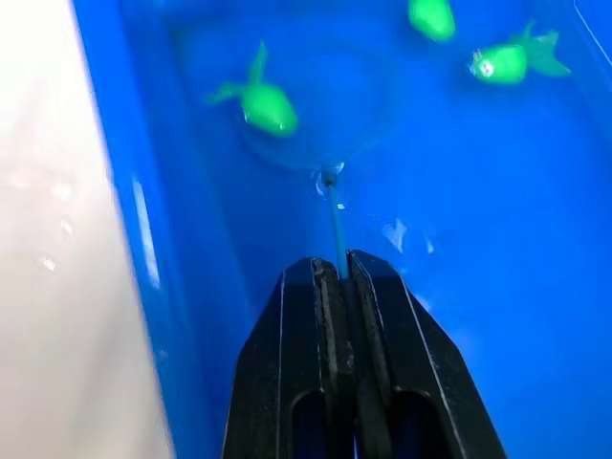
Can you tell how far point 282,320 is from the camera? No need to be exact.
7 centimetres.
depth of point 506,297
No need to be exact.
15 centimetres.
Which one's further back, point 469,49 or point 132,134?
Point 469,49.
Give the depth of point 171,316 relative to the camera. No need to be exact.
8 centimetres.
